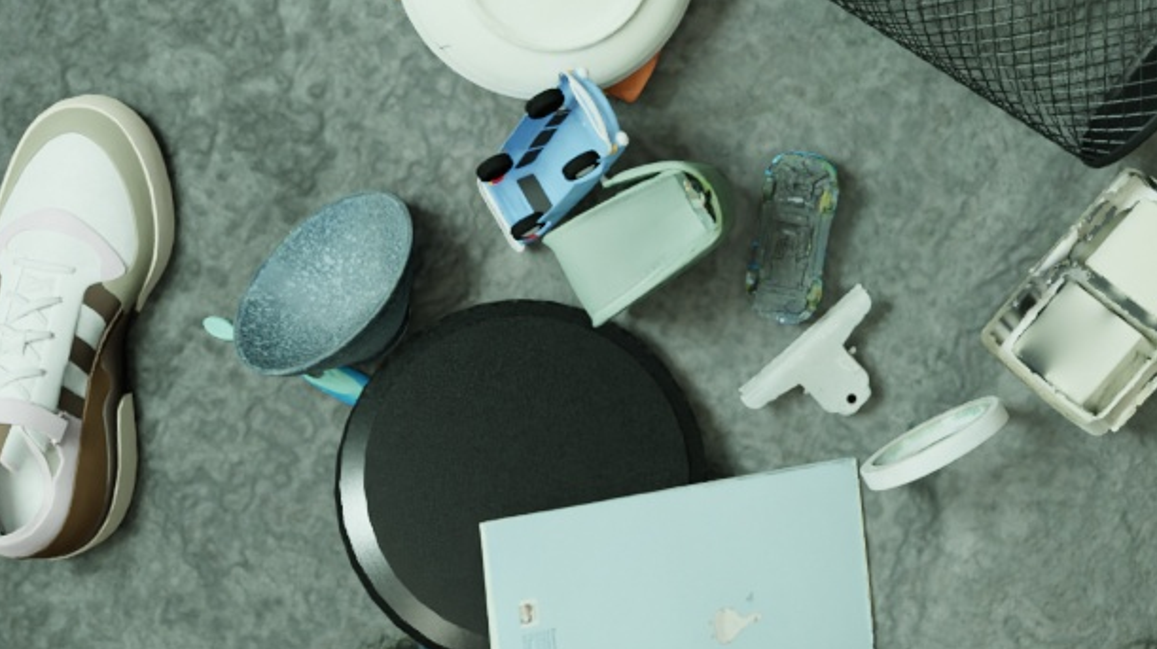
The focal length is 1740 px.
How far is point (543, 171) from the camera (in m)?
1.004
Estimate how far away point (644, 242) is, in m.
0.997
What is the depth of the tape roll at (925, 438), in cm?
103.3
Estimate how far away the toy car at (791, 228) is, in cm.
106.7
